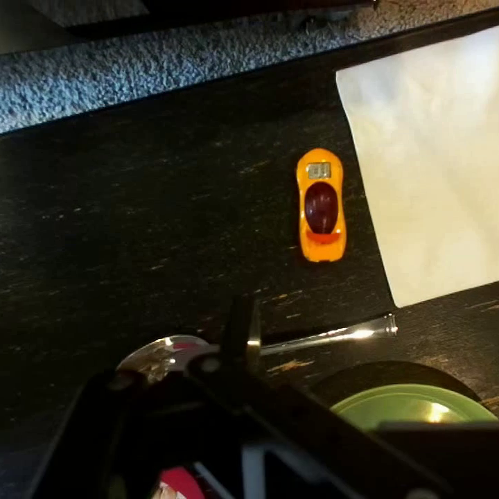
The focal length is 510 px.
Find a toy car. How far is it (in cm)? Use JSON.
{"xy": [320, 246], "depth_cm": 33.2}
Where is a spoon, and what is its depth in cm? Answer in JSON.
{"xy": [333, 337], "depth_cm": 35.8}
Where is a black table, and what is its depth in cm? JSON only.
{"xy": [96, 242], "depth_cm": 34.6}
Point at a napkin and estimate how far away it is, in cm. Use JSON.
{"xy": [485, 159], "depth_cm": 34.4}
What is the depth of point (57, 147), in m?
0.338
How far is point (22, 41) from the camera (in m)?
0.595
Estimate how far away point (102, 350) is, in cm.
35.6
